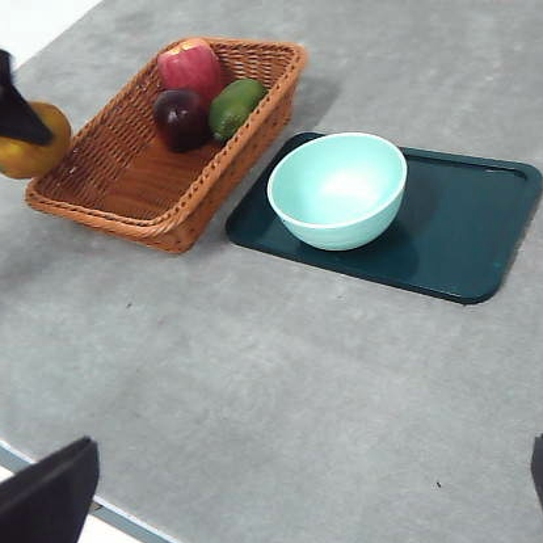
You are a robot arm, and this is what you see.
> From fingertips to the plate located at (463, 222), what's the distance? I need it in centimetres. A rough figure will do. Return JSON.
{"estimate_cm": 43}
